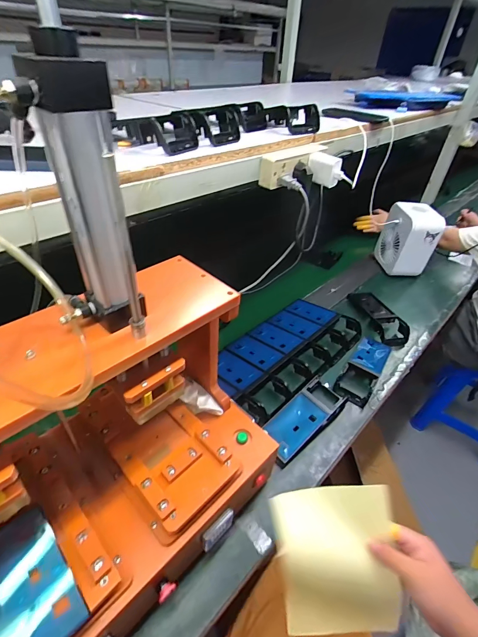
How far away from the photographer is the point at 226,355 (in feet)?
2.551

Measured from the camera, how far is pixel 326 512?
44.7cm

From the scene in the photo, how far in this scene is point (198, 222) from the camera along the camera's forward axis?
1780 millimetres

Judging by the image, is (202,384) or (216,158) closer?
(216,158)

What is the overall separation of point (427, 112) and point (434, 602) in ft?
4.104

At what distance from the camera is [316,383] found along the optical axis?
2.375ft

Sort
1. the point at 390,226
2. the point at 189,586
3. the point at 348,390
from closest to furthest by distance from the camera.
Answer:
the point at 189,586
the point at 348,390
the point at 390,226

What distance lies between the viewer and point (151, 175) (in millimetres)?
432

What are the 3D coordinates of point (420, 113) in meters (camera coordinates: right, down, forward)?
(0.562, -0.633, 1.011)

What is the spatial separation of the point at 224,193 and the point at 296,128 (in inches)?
43.85

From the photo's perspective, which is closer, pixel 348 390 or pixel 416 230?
pixel 348 390

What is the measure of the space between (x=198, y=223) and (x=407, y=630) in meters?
1.698

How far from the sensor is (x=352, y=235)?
4.774 ft

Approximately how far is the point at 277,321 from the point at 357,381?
25.4 cm

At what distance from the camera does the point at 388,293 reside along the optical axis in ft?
3.919

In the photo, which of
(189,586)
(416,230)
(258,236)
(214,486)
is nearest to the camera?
(214,486)

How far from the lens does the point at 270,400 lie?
2.427 feet

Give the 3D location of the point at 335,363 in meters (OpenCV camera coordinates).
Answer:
(0.242, 0.113, 0.822)

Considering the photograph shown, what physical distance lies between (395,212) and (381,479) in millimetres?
896

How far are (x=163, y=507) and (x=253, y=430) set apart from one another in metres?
0.177

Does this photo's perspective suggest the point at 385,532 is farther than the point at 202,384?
No

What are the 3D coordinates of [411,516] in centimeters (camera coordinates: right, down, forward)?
(55.4, 63.4, 105.0)

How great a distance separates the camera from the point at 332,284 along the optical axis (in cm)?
107.8
